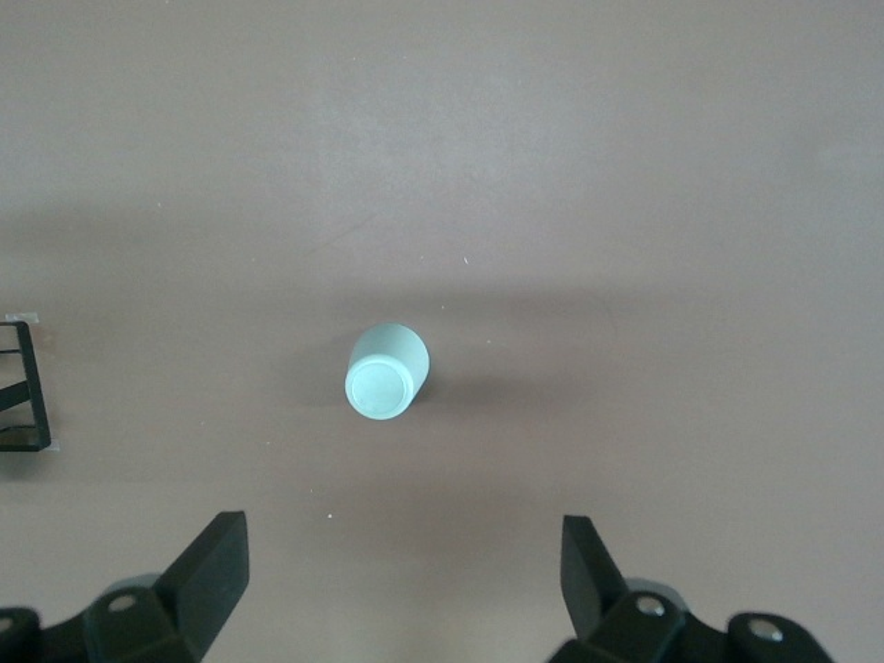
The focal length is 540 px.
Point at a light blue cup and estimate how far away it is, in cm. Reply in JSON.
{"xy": [388, 369], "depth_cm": 43.0}
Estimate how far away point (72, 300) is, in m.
0.509
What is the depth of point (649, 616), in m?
0.101
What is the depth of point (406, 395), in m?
0.437
